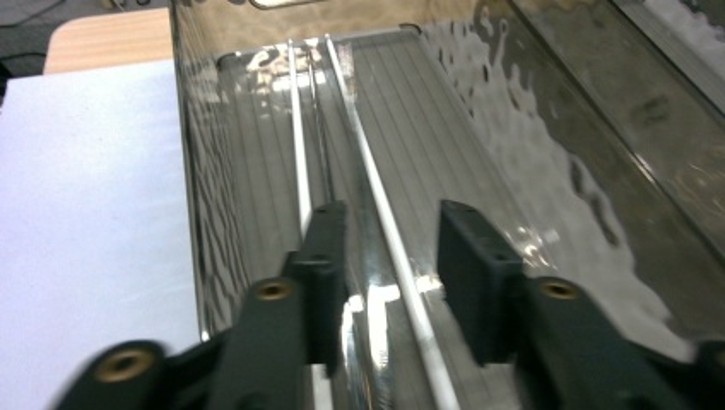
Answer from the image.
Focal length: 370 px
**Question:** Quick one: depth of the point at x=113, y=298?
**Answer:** 0.173 m

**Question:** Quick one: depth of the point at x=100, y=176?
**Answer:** 0.206 m

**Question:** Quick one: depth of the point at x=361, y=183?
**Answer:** 0.208 m

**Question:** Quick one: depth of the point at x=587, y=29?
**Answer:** 0.191 m

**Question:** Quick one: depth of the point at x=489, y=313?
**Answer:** 0.077 m

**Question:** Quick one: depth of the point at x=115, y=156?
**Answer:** 0.213 m

